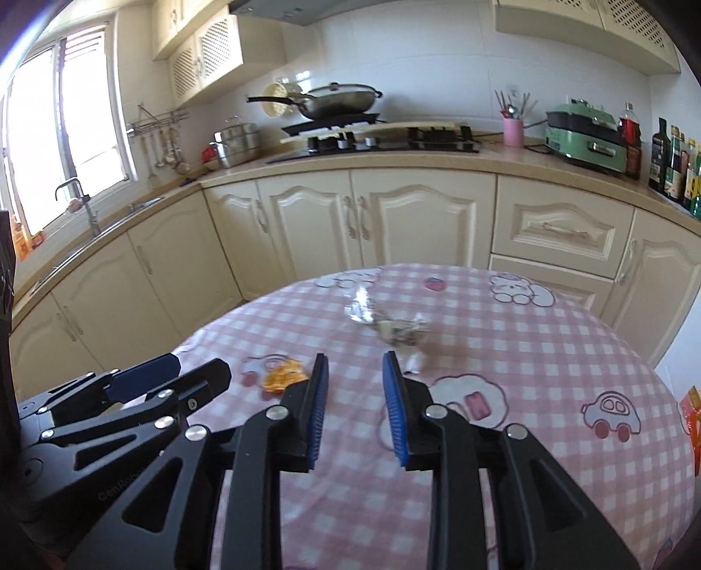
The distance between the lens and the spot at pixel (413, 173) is sixty-three centimetres.
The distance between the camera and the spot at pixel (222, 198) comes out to one hundred three centimetres.
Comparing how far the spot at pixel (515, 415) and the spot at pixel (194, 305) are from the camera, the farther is the spot at pixel (194, 305).
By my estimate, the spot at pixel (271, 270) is one hundred sixteen centimetres from the camera.
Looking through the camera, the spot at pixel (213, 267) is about one hundred twenty-three centimetres away.
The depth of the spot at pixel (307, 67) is one hundred two centimetres.
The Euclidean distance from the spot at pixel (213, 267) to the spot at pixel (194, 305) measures twenty-one centimetres.
